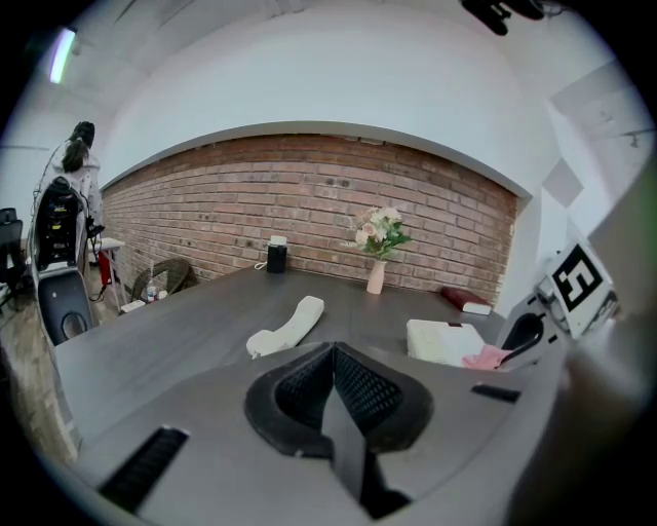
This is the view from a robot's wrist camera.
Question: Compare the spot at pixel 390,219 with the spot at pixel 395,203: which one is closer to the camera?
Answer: spot at pixel 390,219

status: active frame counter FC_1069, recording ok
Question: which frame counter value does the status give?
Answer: FC_1069

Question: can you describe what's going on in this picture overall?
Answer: it's a fisheye view over a dark grey table with a few things on it, including a vase of flowers, a white curved object and a dark red book-like item. behind the table there's a brick wall with white wall above it. a person with dark hair is over on the left, and a black gripper is at the bottom.

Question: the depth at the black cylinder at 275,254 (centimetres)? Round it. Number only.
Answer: 62

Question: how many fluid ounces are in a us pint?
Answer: 16 fluid ounces

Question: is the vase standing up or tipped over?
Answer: standing upright

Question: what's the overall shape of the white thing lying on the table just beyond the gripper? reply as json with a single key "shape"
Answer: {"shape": "long and curved"}

